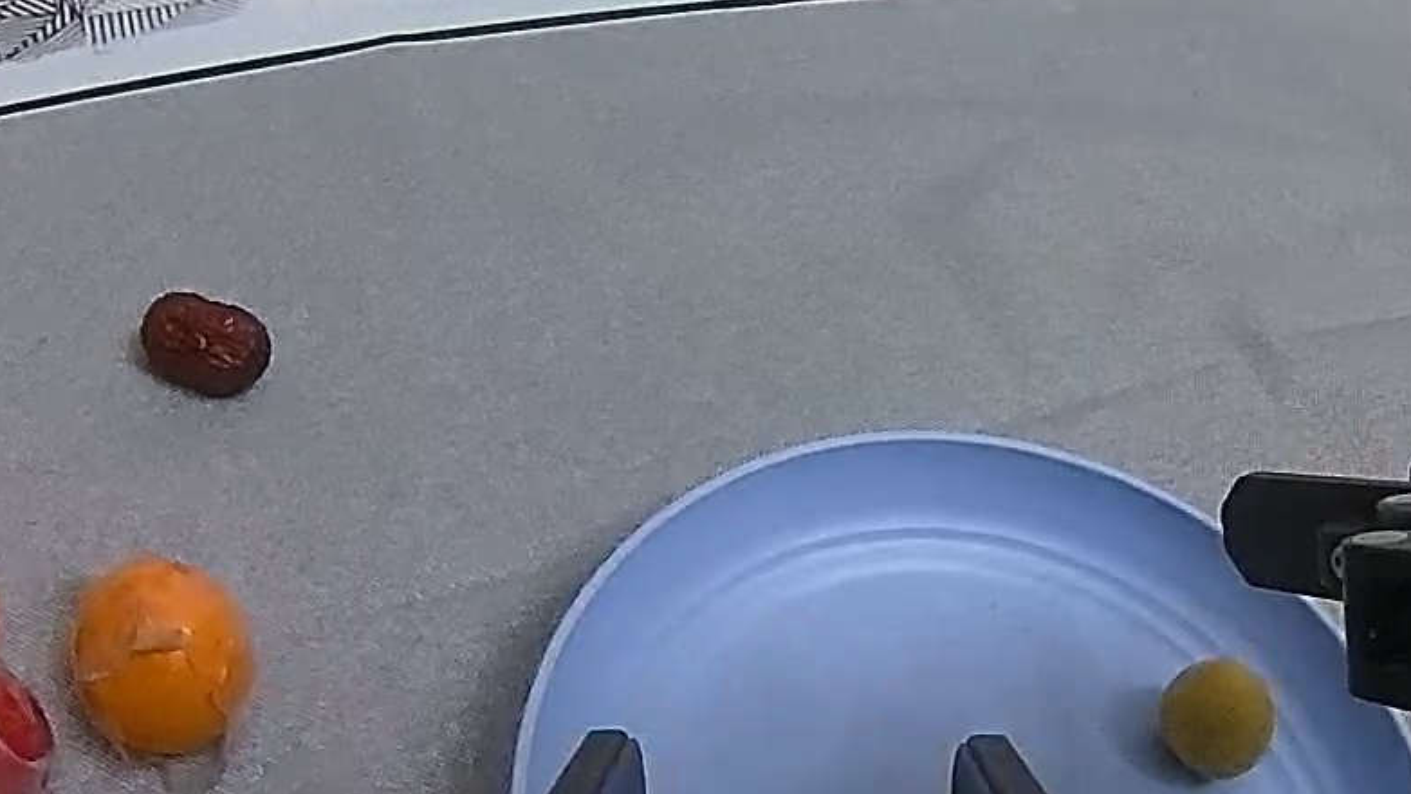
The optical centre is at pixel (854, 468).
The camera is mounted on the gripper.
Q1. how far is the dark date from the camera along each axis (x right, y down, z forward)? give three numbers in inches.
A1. (-5.6, -0.9, 11.5)

